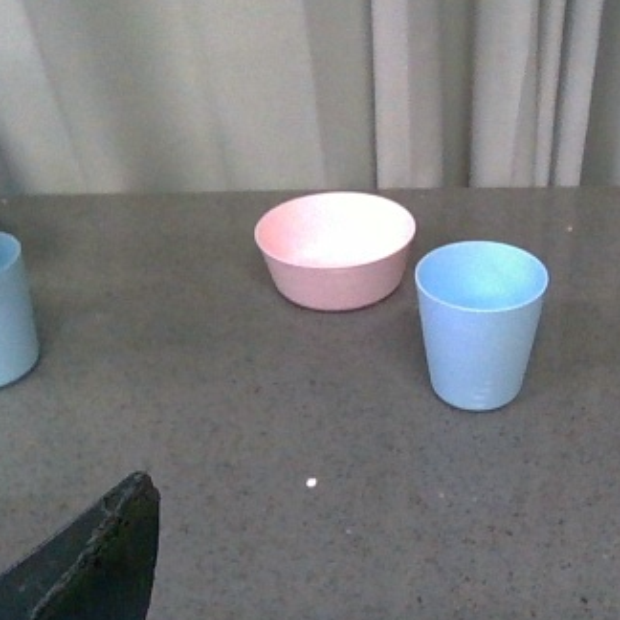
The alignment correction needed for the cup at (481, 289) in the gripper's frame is 37mm right and 157mm down.
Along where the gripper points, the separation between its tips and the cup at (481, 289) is 353mm.
